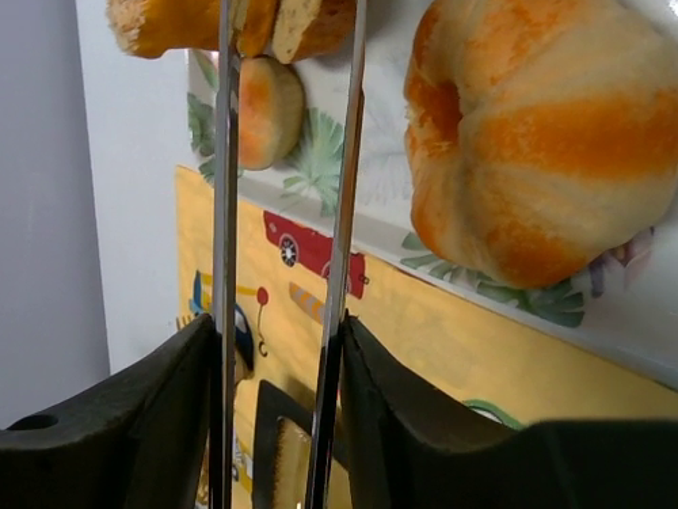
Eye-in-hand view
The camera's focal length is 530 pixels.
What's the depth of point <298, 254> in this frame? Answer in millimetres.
346mm
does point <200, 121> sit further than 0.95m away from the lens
no
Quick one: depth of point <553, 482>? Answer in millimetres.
33mm
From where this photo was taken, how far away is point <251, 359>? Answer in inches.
16.5in
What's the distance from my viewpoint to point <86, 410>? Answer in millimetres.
78mm
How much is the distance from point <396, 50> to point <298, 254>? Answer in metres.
0.144m
